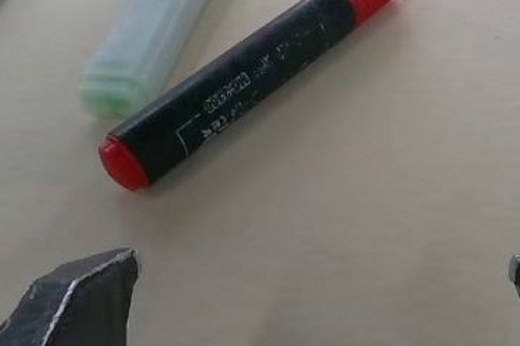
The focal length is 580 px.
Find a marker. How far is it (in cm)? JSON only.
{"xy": [246, 75], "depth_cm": 17.2}
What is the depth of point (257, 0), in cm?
21.1
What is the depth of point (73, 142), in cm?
18.3
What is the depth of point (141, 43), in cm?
18.6
